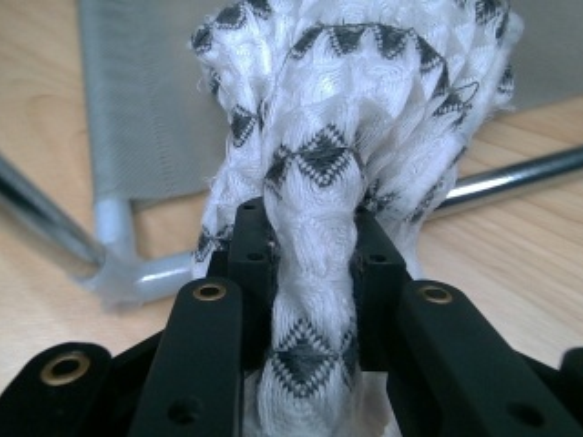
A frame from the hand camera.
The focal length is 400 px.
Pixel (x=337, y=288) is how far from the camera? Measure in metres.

Roughly 0.075m.

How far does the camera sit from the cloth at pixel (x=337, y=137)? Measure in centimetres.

Roughly 7.8cm.

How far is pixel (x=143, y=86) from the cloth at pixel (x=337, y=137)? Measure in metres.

Roughly 0.108m.

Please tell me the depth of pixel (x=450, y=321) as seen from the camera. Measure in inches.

Roughly 2.6in.

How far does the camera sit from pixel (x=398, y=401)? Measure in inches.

Roughly 3.0in.

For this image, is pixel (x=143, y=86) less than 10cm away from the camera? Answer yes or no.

No.

